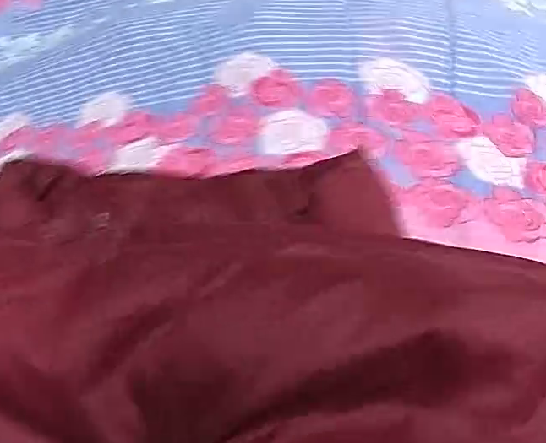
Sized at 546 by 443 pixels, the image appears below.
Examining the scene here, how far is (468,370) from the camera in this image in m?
0.12

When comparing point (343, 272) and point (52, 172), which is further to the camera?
point (52, 172)

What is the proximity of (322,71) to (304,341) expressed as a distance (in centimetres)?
23.6

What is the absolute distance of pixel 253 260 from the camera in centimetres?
14.5

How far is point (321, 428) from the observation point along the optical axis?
11.2 cm

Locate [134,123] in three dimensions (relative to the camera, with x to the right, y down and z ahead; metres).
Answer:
(-0.089, -0.068, 0.345)

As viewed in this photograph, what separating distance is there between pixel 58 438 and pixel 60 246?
0.07 m

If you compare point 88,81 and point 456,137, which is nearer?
point 456,137

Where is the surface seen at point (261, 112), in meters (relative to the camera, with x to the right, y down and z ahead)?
(-0.005, -0.065, 0.313)

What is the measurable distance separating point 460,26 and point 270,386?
311 mm

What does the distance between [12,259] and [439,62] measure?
273 mm

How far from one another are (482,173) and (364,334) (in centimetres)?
16.6

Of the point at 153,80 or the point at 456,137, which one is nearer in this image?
the point at 456,137

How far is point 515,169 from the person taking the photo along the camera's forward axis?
9.99 inches

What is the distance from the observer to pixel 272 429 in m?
0.11

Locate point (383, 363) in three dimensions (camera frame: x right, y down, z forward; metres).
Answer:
(0.027, 0.032, 0.119)

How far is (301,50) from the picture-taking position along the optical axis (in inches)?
13.29

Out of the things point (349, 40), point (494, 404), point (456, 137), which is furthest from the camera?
point (349, 40)

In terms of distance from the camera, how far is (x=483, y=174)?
0.832 ft

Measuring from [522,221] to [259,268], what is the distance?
0.15 m

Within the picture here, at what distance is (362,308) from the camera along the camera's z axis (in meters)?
0.13

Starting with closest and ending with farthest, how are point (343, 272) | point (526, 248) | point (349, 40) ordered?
1. point (343, 272)
2. point (526, 248)
3. point (349, 40)

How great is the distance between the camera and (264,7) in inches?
14.78
